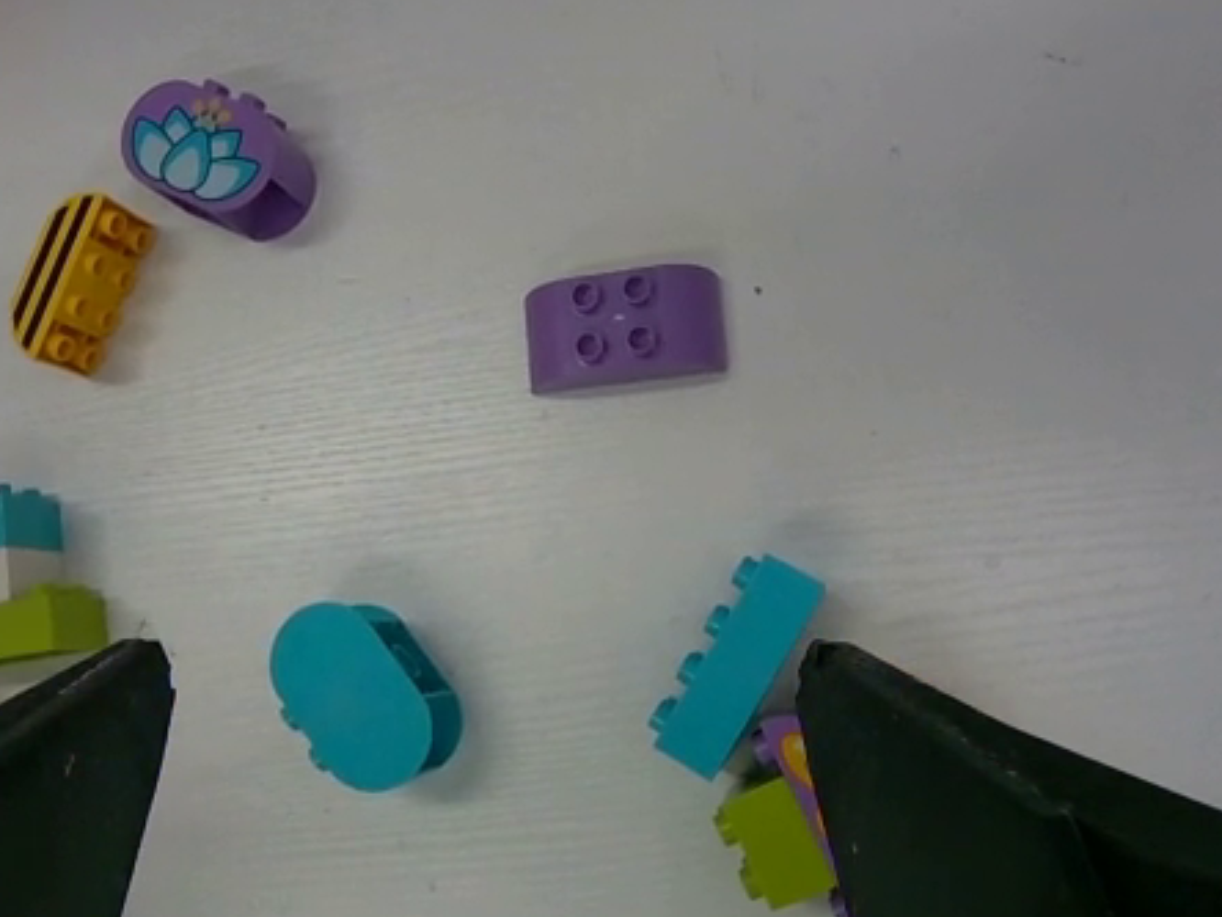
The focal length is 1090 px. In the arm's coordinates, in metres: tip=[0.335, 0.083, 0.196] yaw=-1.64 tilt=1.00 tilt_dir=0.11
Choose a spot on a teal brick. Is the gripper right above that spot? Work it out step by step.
Teal brick: pixel (736, 662)
Going straight down, the gripper lands at: (660, 651)
Error right in the image: about 0.025 m
Error up in the image: about -0.002 m
Image right, in the arm's axes = (cos(yaw), sin(yaw)) = (cos(-1.64), sin(-1.64)) = (-0.069, -0.998)
Image up, in the arm's axes = (-sin(yaw), cos(yaw)) = (0.998, -0.069)
Move = error right * image right + error up * image up = 0.025 * (-0.069, -0.998) + (-0.002) * (0.998, -0.069) = (-0.004, -0.025) m
New position = tip + move = (0.335, 0.083) + (-0.004, -0.025) = (0.331, 0.058) m
Distance to move = sqrt((-0.004)^2 + (-0.025)^2) = 0.025 m
Lined up (within 0.02 m)? 0.025 >= 0.02, so no
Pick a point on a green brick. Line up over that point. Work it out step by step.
Green brick: pixel (777, 838)
Going straight down, the gripper lands at: (660, 651)
Error right in the image: about 0.035 m
Error up in the image: about -0.050 m
Image right, in the arm's axes = (cos(yaw), sin(yaw)) = (cos(-1.64), sin(-1.64)) = (-0.069, -0.998)
Image up, in the arm's axes = (-sin(yaw), cos(yaw)) = (0.998, -0.069)
Move = error right * image right + error up * image up = 0.035 * (-0.069, -0.998) + (-0.050) * (0.998, -0.069) = (-0.052, -0.031) m
New position = tip + move = (0.335, 0.083) + (-0.052, -0.031) = (0.283, 0.052) m
Distance to move = sqrt((-0.052)^2 + (-0.031)^2) = 0.061 m
Lined up before the move (within 0.02 m)? 0.061 >= 0.02, so no
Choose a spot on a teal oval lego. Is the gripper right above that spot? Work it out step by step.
Teal oval lego: pixel (364, 692)
Going straight down, the gripper lands at: (660, 651)
Error right in the image: about -0.085 m
Error up in the image: about -0.011 m
Image right, in the arm's axes = (cos(yaw), sin(yaw)) = (cos(-1.64), sin(-1.64)) = (-0.069, -0.998)
Image up, in the arm's axes = (-sin(yaw), cos(yaw)) = (0.998, -0.069)
Move = error right * image right + error up * image up = -0.085 * (-0.069, -0.998) + (-0.011) * (0.998, -0.069) = (-0.005, 0.086) m
New position = tip + move = (0.335, 0.083) + (-0.005, 0.086) = (0.330, 0.169) m
Distance to move = sqrt((-0.005)^2 + 0.086^2) = 0.086 m
Lined up (within 0.02 m)? 0.086 >= 0.02, so no
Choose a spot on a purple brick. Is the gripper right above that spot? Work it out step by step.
Purple brick: pixel (626, 326)
Going straight down, the gripper lands at: (660, 651)
Error right in the image: about -0.005 m
Error up in the image: about 0.099 m
Image right, in the arm's axes = (cos(yaw), sin(yaw)) = (cos(-1.64), sin(-1.64)) = (-0.069, -0.998)
Image up, in the arm's axes = (-sin(yaw), cos(yaw)) = (0.998, -0.069)
Move = error right * image right + error up * image up = -0.005 * (-0.069, -0.998) + 0.099 * (0.998, -0.069) = (0.099, -0.002) m
New position = tip + move = (0.335, 0.083) + (0.099, -0.002) = (0.434, 0.081) m
Distance to move = sqrt(0.099^2 + (-0.002)^2) = 0.099 m
Lined up (within 0.02 m)? 0.099 >= 0.02, so no
